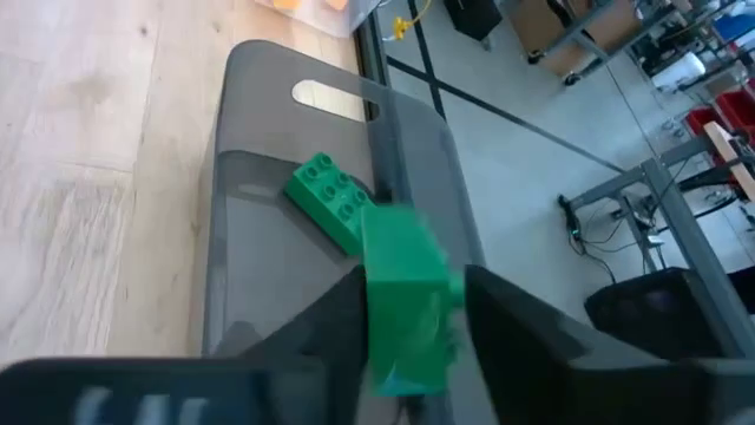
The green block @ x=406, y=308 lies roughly 21 mm from the fingertips.
